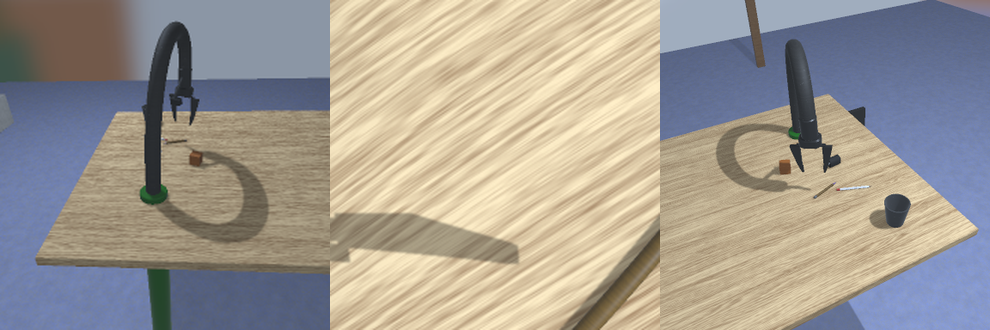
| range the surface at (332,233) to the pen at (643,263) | 5.2 inches |
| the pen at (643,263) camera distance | 7.3 inches |
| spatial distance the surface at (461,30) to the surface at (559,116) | 2.1 inches |
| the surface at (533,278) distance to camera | 7.8 inches |
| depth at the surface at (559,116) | 7.6 inches |
